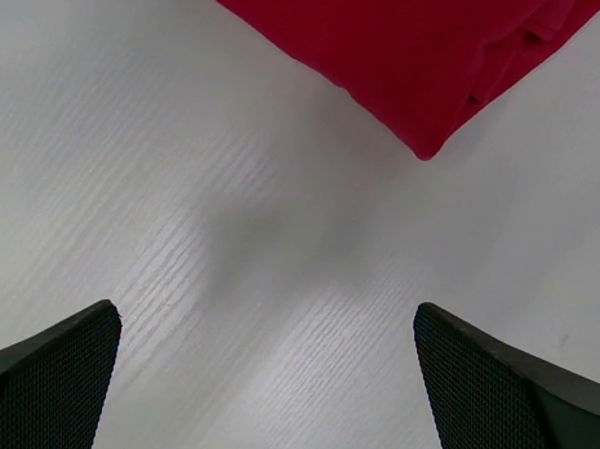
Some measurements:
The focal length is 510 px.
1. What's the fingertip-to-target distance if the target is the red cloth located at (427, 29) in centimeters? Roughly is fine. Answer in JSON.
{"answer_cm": 13}
